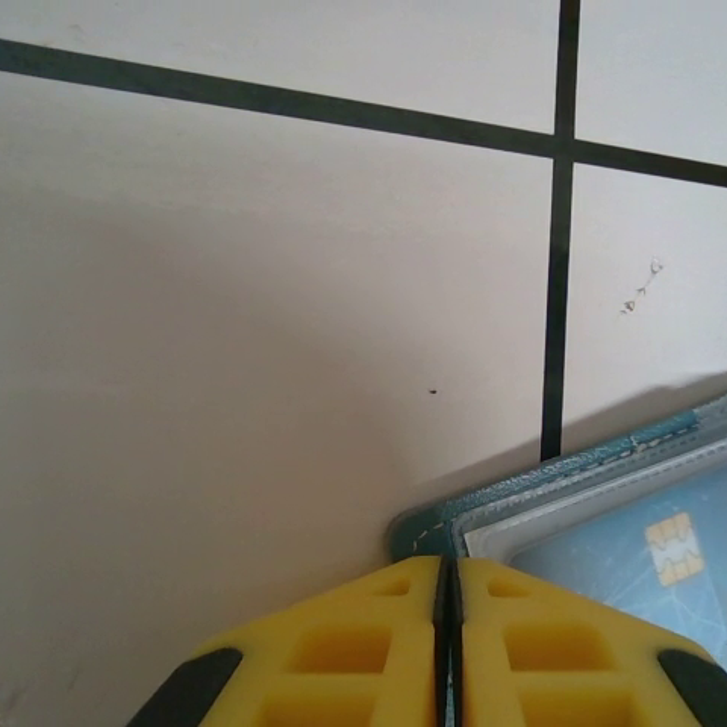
Estimate the camera's range to the blue credit card located at (686, 562). No need to be exact.
Answer: 10 centimeters
I need to line up with the blue credit card located at (686, 562). How far sideways? No need to be exact.
Answer: right by 4 centimeters
